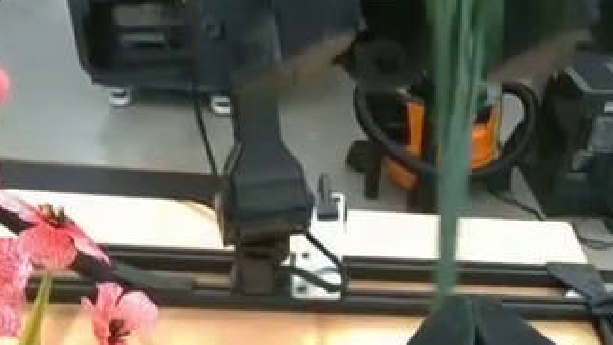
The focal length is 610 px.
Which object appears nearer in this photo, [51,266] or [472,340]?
[472,340]

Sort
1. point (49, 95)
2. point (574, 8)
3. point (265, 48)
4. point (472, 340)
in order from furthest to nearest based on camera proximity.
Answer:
point (49, 95) → point (265, 48) → point (574, 8) → point (472, 340)

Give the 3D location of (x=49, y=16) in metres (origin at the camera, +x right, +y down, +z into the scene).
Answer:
(-1.376, -0.850, 3.695)

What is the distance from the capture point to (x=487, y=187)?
2408mm

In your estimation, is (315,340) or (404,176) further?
(404,176)

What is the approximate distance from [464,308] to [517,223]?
2.325 ft

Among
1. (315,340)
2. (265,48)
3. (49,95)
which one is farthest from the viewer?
(49,95)

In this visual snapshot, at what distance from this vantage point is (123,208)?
778 millimetres

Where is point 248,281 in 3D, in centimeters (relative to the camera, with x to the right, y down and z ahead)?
(-5.6, 11.2, 63.0)

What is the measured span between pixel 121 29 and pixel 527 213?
7.608ft

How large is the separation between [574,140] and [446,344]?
2.222m

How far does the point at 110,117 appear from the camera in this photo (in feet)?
9.137

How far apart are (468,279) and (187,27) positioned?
1.789ft

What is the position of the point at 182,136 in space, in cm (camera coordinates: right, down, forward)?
(-49.9, -14.3, 267.6)

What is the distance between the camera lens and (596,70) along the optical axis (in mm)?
2145

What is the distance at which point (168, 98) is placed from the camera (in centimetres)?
295.7

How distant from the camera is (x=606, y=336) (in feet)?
1.915

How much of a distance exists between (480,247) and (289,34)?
0.623 meters

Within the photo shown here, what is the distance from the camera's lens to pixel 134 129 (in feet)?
8.907

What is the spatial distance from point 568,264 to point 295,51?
62.2 cm

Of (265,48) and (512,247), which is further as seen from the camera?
(512,247)

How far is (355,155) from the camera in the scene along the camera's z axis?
2.562 metres

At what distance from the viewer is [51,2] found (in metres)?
3.849
